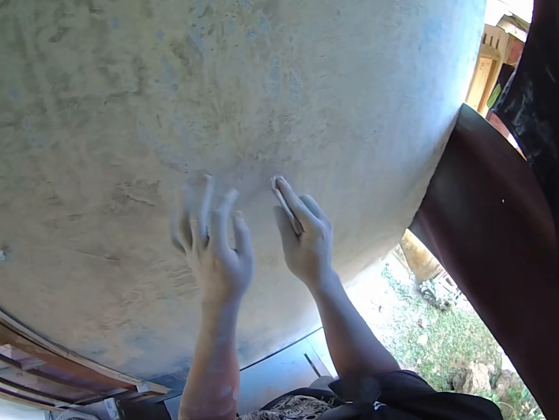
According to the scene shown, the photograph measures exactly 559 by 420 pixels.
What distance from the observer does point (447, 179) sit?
2.494 ft

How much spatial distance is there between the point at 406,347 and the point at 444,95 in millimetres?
2192

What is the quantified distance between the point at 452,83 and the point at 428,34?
0.19 m

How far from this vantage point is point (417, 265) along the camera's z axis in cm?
238.1

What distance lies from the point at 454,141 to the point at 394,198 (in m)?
0.28

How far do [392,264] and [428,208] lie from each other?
188.9 centimetres

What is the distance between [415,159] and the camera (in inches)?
24.38

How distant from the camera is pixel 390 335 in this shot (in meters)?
2.05

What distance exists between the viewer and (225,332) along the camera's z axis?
34.7cm

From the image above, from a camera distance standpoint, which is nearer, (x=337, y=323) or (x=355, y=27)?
(x=355, y=27)

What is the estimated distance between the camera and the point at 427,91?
456 millimetres

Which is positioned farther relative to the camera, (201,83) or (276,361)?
(276,361)

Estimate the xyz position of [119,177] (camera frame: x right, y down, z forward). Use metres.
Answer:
(-0.179, -0.036, 0.262)

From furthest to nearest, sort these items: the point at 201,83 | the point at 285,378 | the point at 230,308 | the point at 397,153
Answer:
the point at 285,378, the point at 397,153, the point at 230,308, the point at 201,83

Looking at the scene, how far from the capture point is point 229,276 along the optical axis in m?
0.33

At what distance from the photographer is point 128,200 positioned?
0.29m

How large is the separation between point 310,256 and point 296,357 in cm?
124.8

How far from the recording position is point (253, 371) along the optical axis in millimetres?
1270

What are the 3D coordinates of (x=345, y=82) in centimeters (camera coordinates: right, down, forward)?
(9.6, -18.1, 34.5)

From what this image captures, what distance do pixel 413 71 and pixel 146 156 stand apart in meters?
0.46

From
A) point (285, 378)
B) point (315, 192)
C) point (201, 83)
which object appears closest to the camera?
point (201, 83)

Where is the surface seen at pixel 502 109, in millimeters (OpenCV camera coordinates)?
(597, -262, 488)
